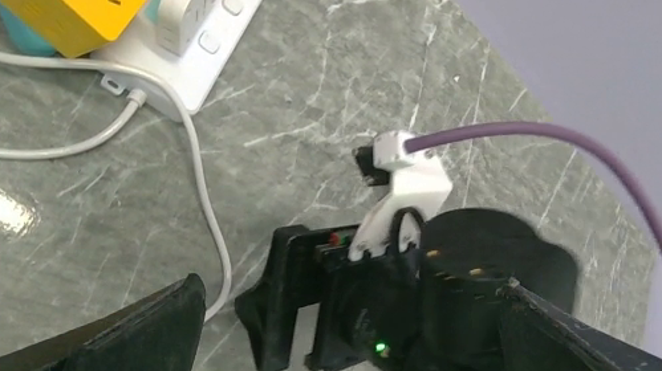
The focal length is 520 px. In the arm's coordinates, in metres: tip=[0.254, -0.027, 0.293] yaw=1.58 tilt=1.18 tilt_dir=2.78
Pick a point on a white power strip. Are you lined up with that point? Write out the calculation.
White power strip: pixel (191, 72)
Going straight down, the gripper lands at: (94, 300)
Gap right in the image ~ 0.043 m
Gap up in the image ~ 0.171 m
Image right, in the arm's axes = (cos(yaw), sin(yaw)) = (cos(1.58), sin(1.58)) = (-0.009, 1.000)
Image up, in the arm's axes = (-sin(yaw), cos(yaw)) = (-1.000, -0.009)
Move = gap right * image right + gap up * image up = 0.043 * (-0.009, 1.000) + 0.171 * (-1.000, -0.009) = (-0.171, 0.041) m
Target = tip + move = (0.254, -0.027) + (-0.171, 0.041) = (0.083, 0.014) m
Length of the move = sqrt((-0.171)**2 + 0.041**2) = 0.176 m
Lined up (within 0.02 m)? 0.176 >= 0.02, so no
